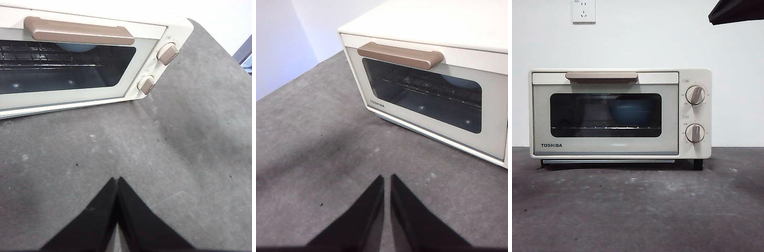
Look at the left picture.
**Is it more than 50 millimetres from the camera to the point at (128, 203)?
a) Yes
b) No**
a

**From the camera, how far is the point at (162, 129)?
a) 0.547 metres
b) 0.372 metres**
a

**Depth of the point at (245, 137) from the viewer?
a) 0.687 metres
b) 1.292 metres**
a

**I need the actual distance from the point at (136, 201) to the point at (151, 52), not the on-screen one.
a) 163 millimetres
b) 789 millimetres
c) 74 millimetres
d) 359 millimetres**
d

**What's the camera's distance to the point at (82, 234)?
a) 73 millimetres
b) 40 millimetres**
a

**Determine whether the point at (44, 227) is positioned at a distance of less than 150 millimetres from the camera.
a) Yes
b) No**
b

